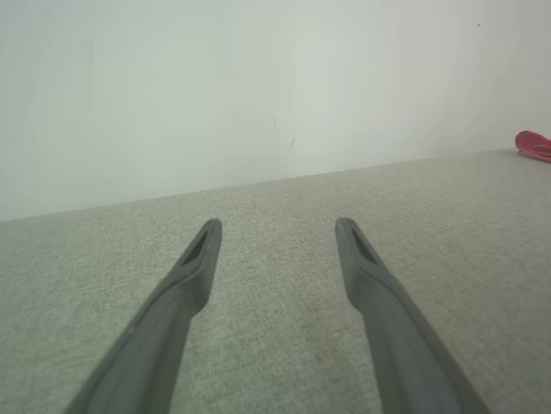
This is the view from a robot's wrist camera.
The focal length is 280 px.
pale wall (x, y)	(194, 86)
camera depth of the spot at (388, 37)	47.1 cm
